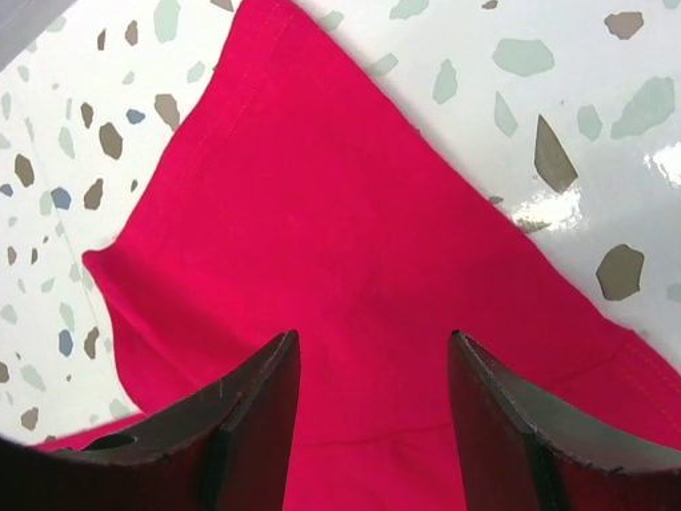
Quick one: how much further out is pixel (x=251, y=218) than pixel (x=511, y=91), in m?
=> 0.051
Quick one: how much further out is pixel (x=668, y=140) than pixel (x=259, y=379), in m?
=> 0.054
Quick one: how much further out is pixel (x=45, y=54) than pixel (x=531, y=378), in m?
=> 0.101
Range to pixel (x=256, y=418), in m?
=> 0.097
